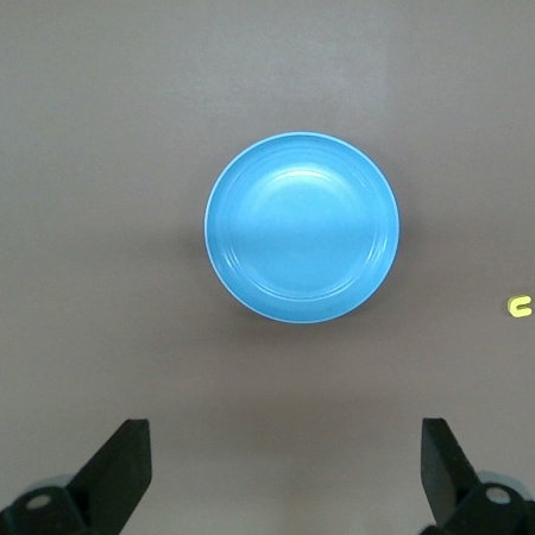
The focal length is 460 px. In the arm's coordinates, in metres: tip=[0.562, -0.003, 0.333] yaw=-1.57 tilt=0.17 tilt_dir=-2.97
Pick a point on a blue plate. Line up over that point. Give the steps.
Blue plate: at (303, 222)
Spot straight below the gripper: (296, 234)
Gap right in the image ≈ 0.008 m
Gap up in the image ≈ 0.011 m
Image right, in the arm's axes = (cos(yaw), sin(yaw)) = (cos(-1.57), sin(-1.57)) = (0.001, -1.000)
Image up, in the arm's axes = (-sin(yaw), cos(yaw)) = (1.000, 0.001)
Move = gap right * image right + gap up * image up = 0.008 * (0.001, -1.000) + 0.011 * (1.000, 0.001) = (0.011, -0.008) m
Target = tip + move = (0.562, -0.003) + (0.011, -0.008) = (0.573, -0.011) m
Length of the move = sqrt(0.011^2 + (-0.008)^2) = 0.014 m
Already lined up (within 0.02 m)? 0.014 < 0.02, so yes
